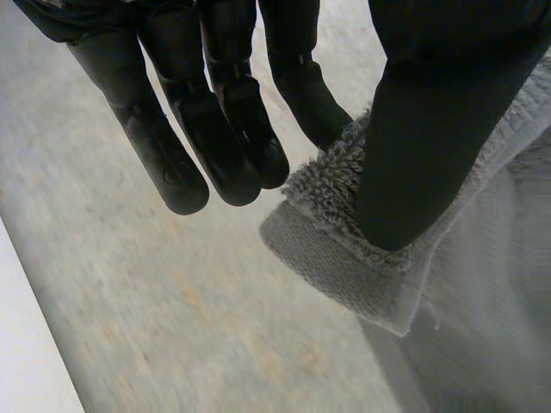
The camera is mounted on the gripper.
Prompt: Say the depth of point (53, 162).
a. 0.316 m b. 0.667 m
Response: b. 0.667 m

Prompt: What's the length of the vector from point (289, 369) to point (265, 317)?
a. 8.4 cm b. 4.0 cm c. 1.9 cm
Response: a. 8.4 cm

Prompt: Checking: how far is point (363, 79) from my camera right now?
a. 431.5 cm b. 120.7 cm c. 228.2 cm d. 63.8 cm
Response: d. 63.8 cm

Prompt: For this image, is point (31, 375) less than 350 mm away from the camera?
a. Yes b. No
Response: b. No

